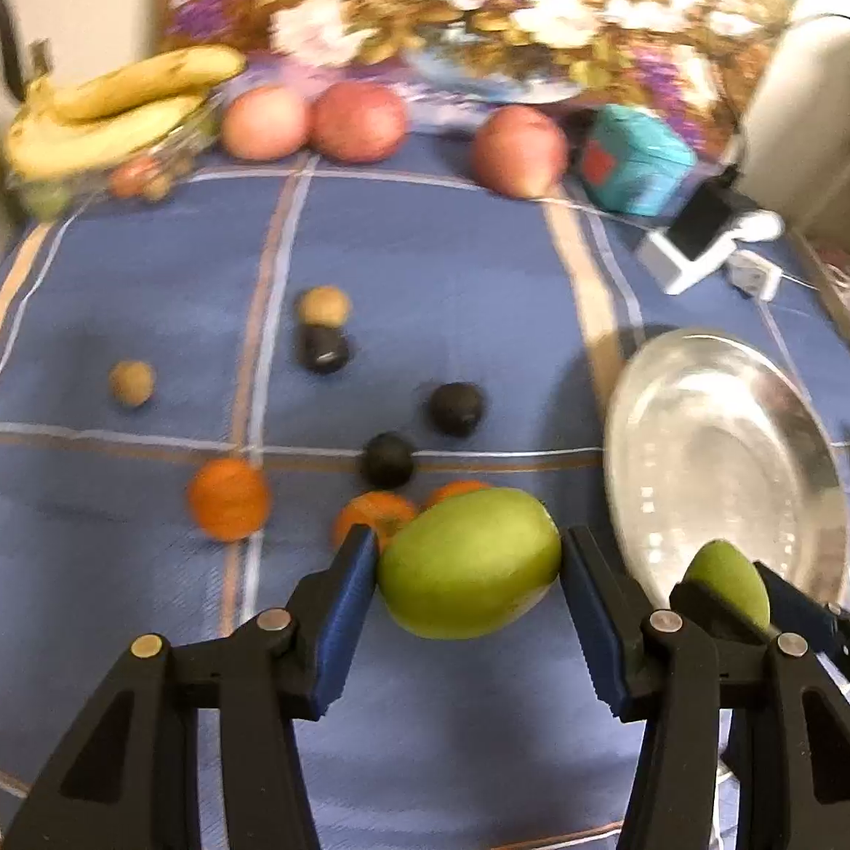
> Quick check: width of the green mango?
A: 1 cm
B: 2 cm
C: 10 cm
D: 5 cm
D
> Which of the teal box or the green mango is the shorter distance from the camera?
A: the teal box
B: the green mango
B
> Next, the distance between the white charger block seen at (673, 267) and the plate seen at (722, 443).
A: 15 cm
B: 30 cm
A
